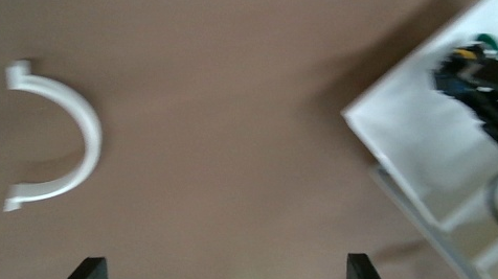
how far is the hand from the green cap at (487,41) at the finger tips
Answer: approximately 44.7 cm
